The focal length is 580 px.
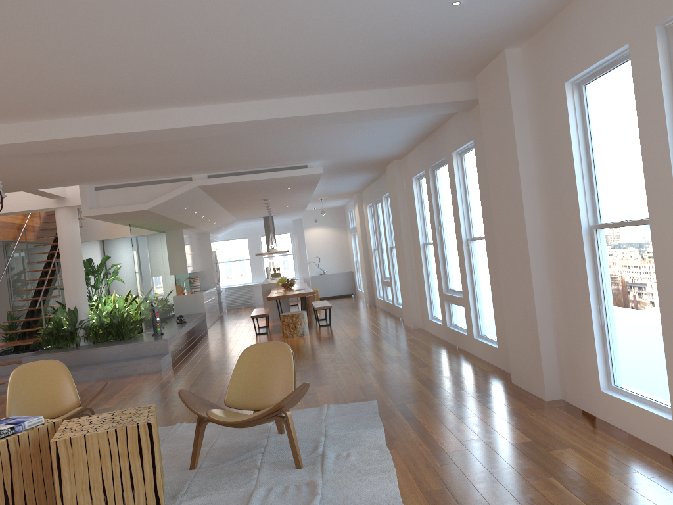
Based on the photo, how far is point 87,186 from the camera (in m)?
8.19

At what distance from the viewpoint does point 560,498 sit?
2931 mm

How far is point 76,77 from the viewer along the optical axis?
4097 mm

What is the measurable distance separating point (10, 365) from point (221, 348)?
10.1 ft

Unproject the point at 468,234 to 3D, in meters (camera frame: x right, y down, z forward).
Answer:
(1.50, -0.21, 6.65)

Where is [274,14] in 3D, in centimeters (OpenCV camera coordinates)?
(-37, -140, 343)

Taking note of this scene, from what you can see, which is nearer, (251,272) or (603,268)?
(603,268)

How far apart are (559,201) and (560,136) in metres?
0.47

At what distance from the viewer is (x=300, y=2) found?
3322mm

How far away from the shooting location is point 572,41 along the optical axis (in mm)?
3831

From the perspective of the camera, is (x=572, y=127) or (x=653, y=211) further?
(x=572, y=127)

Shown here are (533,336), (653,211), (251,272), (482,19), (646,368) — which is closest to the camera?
(653,211)

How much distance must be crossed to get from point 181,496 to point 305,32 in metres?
2.99

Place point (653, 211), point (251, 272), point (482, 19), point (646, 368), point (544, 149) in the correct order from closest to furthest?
point (653, 211) < point (646, 368) < point (482, 19) < point (544, 149) < point (251, 272)

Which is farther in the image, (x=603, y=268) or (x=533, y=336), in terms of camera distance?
(x=533, y=336)

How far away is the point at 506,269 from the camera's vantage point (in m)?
5.11

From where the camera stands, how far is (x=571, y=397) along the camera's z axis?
14.6 ft

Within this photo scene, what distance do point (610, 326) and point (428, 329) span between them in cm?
494

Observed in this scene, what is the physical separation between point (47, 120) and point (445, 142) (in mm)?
4201

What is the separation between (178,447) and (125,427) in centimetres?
132

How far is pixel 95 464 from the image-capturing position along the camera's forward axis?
3.24 meters

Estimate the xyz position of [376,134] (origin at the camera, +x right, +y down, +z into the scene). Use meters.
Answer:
(0.48, -1.41, 6.98)

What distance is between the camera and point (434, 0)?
3513 millimetres
